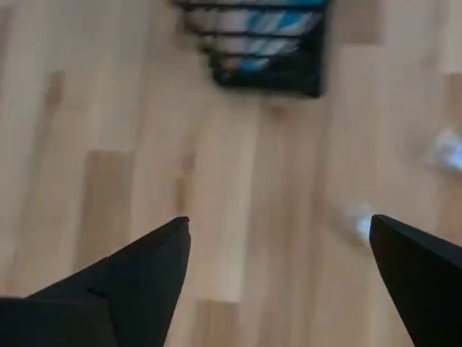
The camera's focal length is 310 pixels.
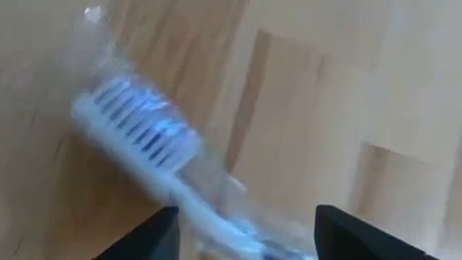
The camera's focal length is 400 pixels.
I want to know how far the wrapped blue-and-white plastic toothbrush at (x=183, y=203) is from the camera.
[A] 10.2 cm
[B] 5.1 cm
[A]
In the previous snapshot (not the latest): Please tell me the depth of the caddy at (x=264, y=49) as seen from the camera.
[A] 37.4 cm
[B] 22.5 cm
[B]
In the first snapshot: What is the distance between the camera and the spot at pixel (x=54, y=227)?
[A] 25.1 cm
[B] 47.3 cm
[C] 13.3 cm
[A]
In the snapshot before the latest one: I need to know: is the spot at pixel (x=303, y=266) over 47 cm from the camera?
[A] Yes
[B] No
[B]
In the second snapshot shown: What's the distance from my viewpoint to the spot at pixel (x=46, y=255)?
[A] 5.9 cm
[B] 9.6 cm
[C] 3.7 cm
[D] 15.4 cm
[B]
